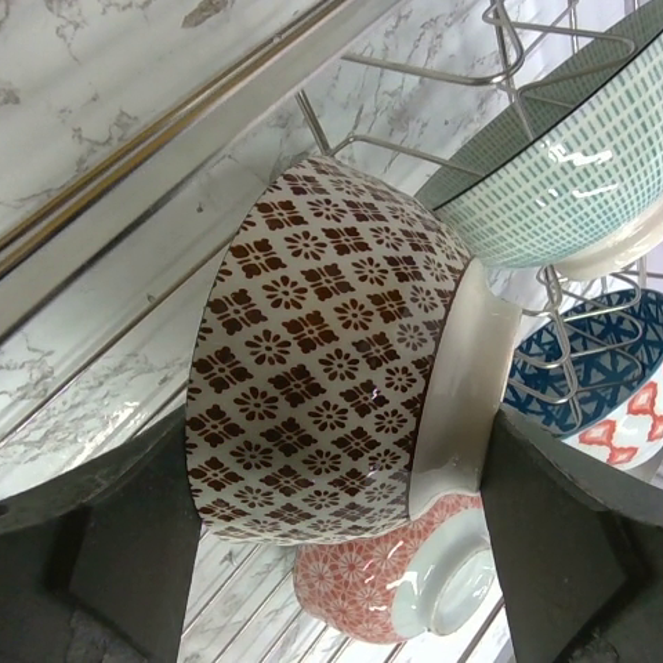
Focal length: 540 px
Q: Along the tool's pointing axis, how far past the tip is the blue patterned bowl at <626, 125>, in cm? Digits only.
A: 4.8
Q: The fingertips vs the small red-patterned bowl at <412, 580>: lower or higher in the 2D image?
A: higher
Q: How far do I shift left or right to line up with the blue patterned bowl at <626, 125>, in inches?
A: 2.9 right
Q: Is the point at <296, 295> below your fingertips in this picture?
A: no
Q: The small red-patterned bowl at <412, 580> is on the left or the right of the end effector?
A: right
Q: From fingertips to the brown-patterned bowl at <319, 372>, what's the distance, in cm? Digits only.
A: 4.6
